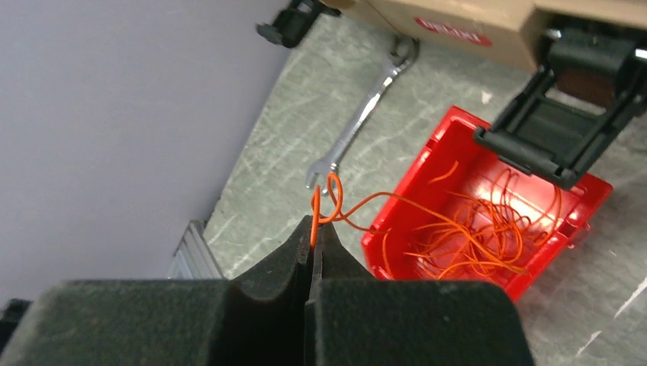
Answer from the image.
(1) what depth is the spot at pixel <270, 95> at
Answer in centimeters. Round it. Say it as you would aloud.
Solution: Fifty-six centimetres.
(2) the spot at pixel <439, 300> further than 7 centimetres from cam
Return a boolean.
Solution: False
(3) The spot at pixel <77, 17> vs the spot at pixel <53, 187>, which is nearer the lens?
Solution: The spot at pixel <77, 17>.
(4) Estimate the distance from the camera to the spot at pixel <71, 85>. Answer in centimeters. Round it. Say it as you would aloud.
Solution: Forty-three centimetres.
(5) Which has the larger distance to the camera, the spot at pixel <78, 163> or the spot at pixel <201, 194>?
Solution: The spot at pixel <201, 194>.
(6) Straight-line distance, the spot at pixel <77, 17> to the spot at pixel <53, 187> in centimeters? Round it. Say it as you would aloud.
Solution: Twenty-five centimetres.
